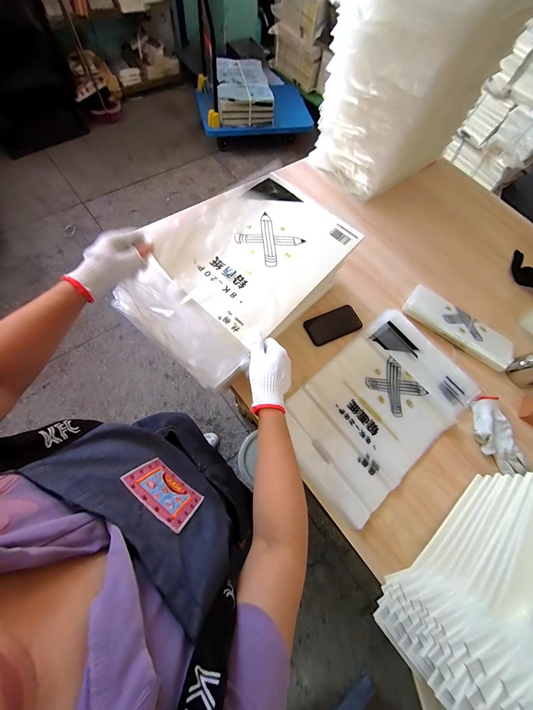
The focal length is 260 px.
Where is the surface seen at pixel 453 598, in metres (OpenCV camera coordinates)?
(0.289, 0.377, 0.404)

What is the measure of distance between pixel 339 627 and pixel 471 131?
2811 mm

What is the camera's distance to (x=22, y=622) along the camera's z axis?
14.8 cm

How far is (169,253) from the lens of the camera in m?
0.466

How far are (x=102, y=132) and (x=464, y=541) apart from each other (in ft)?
9.363

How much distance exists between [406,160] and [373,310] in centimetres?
49.3

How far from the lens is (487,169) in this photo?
1720 millimetres

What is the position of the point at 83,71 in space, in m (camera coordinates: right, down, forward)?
(-1.182, -1.835, 1.684)

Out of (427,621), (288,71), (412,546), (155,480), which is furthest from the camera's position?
(288,71)

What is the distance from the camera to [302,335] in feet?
2.177

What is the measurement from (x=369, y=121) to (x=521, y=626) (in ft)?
3.275

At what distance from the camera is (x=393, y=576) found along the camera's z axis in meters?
0.499

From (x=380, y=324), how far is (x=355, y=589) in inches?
46.31

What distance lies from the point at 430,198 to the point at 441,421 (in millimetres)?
716

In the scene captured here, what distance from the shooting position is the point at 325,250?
0.538 meters

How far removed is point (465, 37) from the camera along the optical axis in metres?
0.479

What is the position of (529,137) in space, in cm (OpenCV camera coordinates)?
(153.4, -127.2, 152.2)

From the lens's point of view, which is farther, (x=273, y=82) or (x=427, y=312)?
(x=273, y=82)

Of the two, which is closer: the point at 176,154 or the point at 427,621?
the point at 427,621

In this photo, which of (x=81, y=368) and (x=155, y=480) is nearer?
(x=155, y=480)

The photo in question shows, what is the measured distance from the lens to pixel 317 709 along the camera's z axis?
968mm

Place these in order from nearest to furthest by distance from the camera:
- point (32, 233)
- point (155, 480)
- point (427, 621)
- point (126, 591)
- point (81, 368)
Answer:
1. point (126, 591)
2. point (155, 480)
3. point (427, 621)
4. point (81, 368)
5. point (32, 233)

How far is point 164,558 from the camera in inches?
8.76
